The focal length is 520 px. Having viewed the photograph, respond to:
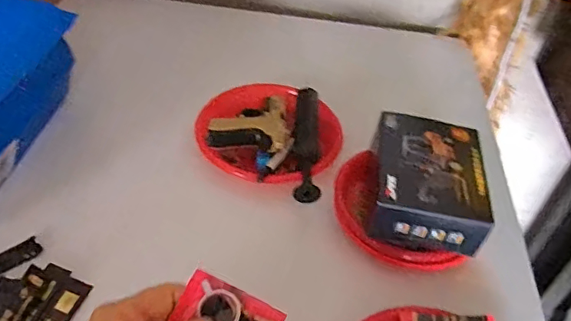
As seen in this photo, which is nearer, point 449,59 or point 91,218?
point 91,218

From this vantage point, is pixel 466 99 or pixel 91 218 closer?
pixel 91 218

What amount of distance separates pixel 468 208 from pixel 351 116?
0.238m

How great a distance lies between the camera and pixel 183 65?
812 millimetres

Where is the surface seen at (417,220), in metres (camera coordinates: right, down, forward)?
(0.115, 0.053, 0.451)

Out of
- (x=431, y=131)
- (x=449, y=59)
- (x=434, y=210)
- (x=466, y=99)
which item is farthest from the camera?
(x=449, y=59)

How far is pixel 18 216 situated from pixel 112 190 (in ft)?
0.318

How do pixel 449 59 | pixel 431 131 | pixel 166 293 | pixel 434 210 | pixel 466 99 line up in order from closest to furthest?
pixel 166 293, pixel 434 210, pixel 431 131, pixel 466 99, pixel 449 59

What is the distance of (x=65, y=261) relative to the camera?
474mm

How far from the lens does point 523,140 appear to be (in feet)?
3.269

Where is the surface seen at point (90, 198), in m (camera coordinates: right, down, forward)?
(-0.209, 0.041, 0.555)

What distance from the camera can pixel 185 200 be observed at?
22.95 inches

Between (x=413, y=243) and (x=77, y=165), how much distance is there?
1.237ft

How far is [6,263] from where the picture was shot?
46.1cm

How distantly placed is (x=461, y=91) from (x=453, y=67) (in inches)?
2.37

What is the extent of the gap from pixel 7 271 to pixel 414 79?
0.541m

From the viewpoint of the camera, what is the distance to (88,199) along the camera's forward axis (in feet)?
1.816

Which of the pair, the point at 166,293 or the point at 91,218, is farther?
the point at 91,218

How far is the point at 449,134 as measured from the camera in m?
0.513

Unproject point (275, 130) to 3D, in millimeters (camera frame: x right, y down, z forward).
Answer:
(-10, -33, 558)

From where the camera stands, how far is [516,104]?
961mm

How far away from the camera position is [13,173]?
21.28 inches

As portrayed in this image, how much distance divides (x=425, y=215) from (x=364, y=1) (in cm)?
51.7
